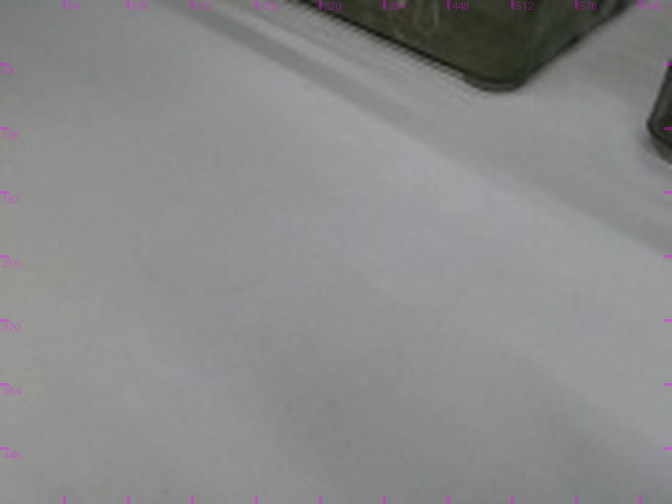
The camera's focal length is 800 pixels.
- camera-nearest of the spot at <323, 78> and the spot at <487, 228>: The spot at <487, 228>.
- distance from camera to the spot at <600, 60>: 249 millimetres.
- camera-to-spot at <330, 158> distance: 216 millimetres.
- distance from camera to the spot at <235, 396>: 162 millimetres.
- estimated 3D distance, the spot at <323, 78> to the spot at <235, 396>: 116 millimetres.
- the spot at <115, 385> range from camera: 163 millimetres.
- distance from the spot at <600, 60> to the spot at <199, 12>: 129 millimetres.
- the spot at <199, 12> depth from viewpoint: 271 millimetres.
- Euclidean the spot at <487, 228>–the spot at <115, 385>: 96 millimetres.
